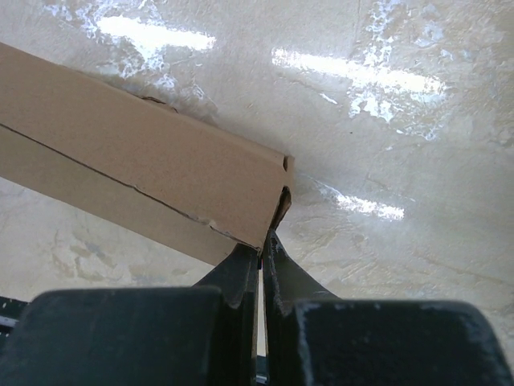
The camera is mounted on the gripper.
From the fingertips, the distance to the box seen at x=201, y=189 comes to 4cm.
